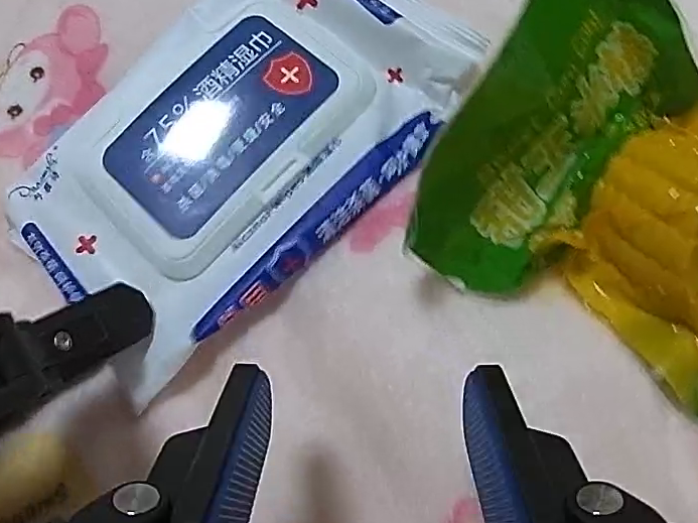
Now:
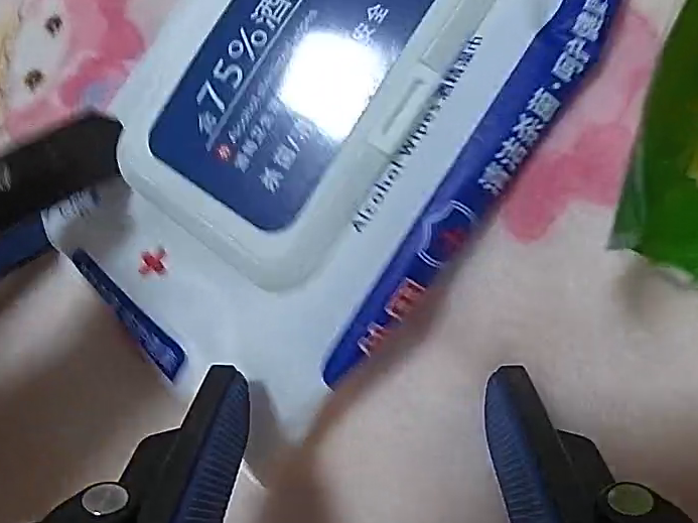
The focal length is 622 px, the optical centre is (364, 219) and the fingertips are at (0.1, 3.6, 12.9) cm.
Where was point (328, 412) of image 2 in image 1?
[196, 360]
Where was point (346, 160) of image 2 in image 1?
[236, 202]
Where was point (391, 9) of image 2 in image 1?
[287, 108]
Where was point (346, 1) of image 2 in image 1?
[259, 95]
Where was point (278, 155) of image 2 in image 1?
[192, 189]
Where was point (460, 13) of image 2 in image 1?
[332, 121]
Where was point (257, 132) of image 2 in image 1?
[181, 170]
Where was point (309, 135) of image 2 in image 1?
[215, 180]
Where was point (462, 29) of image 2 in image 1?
[331, 132]
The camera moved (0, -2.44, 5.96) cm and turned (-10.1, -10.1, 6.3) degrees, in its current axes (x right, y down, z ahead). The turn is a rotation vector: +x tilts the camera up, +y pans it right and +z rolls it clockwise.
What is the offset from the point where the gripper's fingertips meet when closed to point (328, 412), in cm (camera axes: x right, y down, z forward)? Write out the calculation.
In image 1: (196, 360)
Lens distortion: small
With the camera's turn undone = (196, 360) rotated by (10.1, 10.1, -6.3) degrees = (322, 256)
Parallax in y = 256 − 412 = -156 px
Pixels from centre = 256 − 219 = 37 px
Depth = (focal length × move down − pixels from centre × move ahead) ÷ parallax = (622 × (-2.44) − 37 × 5.96) ÷ (-156) = (-1517.68 − 220.52) ÷ (-156) = -1738.2 ÷ (-156) = 11.1 cm
Right of the camera = (x − centre x) × depth ÷ focal length = (328 − 364) × 11.1 ÷ 622 = -0.6 cm
Down from the camera = (y − centre y) × depth ÷ focal length = (412 − 219) × 11.1 ÷ 622 = 3.4 cm
Offset = (right, down, depth) − fingertips = (-0.6, 3.4, 11.1) − (0.1, 3.6, 12.9) = (-0.7, -0.2, -1.8) cm
If I closed now, would that point be between the fingertips? yes
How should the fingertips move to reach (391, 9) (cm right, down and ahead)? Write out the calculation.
In image 1: (287, 108)
Lens distortion: too large to triangulate
Estimated depth ≈ 12.4 cm
Right of the camera ≈ 0.6 cm
Down from the camera ≈ -4.4 cm
Offset = (right, down, depth) − fingertips = (0.6, -4.4, 12.4) − (0.1, 3.6, 12.9) = (0.5, -8.0, -0.5) cm
If I closed now, would that point be between the fingertips? no
